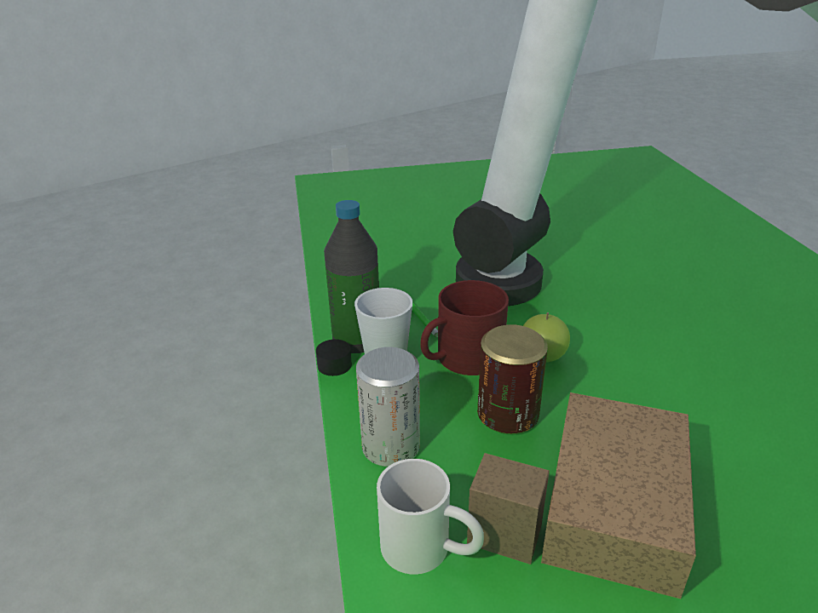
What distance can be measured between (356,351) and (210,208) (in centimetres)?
230.8

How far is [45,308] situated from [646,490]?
2251mm

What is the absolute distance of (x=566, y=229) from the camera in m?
1.209

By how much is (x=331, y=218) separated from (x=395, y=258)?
210mm

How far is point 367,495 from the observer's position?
0.686 meters

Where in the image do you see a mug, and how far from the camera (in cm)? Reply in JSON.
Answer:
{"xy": [464, 329], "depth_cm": 81.4}

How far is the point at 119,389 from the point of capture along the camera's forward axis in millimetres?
1901

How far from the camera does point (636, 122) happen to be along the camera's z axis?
3962 mm

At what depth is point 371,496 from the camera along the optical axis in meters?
0.684

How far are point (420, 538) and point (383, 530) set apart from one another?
3.9 centimetres

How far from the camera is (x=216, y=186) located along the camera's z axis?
10.490 ft

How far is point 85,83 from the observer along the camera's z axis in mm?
3042

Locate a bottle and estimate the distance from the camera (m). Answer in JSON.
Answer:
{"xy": [349, 272], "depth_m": 0.826}

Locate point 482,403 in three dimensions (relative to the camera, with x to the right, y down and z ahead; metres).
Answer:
(0.086, 0.112, 0.756)

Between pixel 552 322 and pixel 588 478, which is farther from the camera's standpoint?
pixel 552 322

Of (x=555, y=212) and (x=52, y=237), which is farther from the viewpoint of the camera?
(x=52, y=237)

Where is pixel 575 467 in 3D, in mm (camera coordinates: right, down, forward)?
(162, 157, 631)

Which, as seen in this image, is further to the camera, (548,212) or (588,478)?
(548,212)

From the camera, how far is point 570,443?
65.9cm
